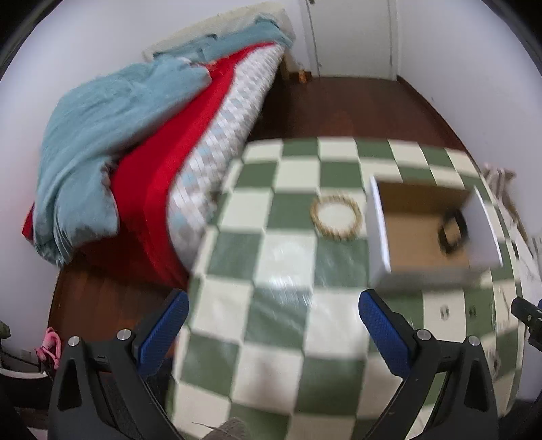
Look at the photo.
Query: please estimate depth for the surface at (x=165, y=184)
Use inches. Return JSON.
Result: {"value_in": 13.9}
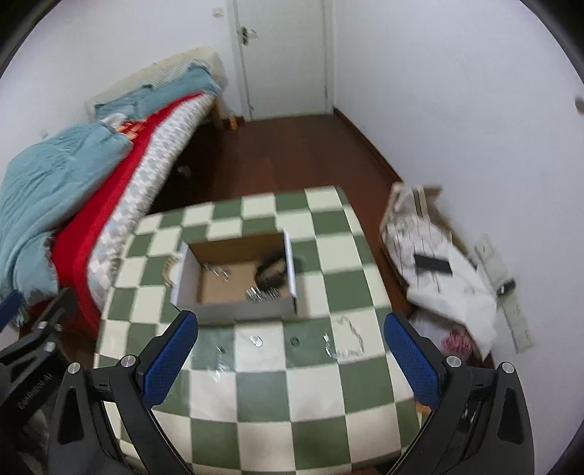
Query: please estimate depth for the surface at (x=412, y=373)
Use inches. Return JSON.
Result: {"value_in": 2.9}
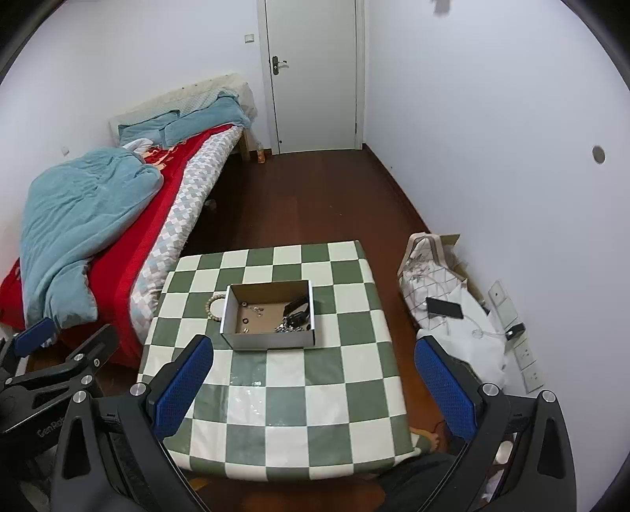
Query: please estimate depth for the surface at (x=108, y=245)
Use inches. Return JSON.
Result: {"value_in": 25.1}
